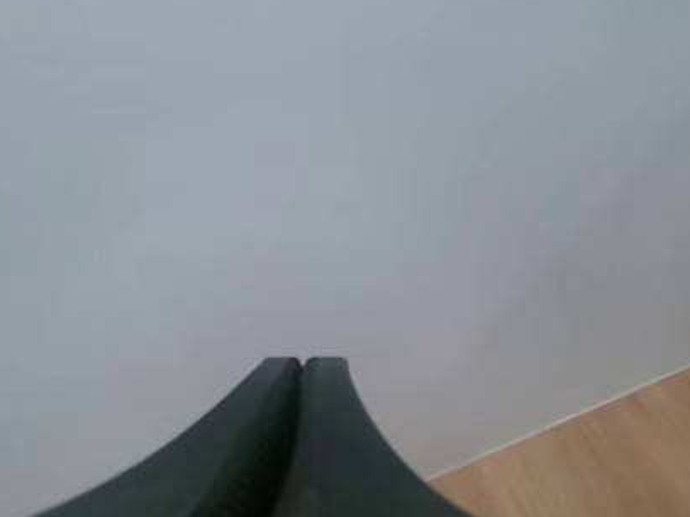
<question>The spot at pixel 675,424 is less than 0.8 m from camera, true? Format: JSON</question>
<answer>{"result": true}</answer>
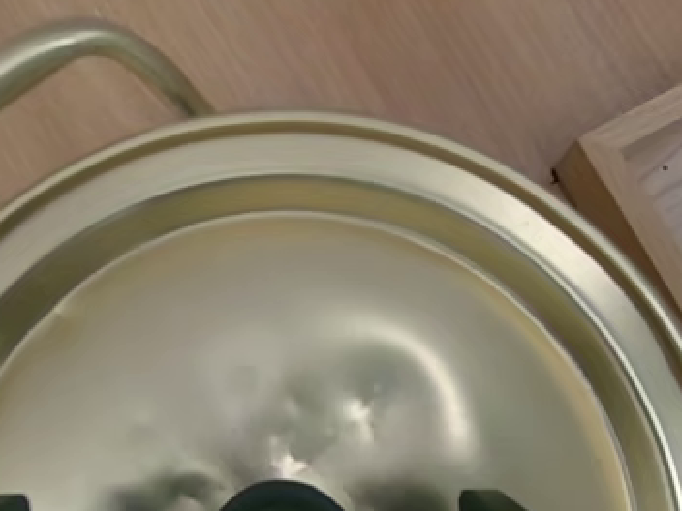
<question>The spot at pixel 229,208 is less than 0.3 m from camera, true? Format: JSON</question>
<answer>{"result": true}</answer>
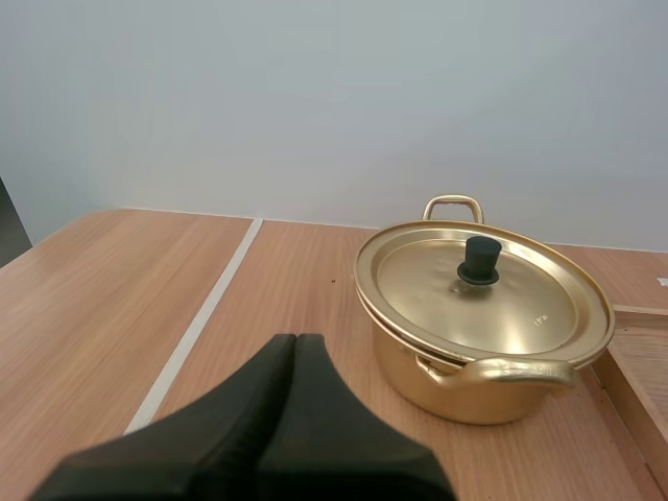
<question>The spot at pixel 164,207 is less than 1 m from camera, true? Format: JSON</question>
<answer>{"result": true}</answer>
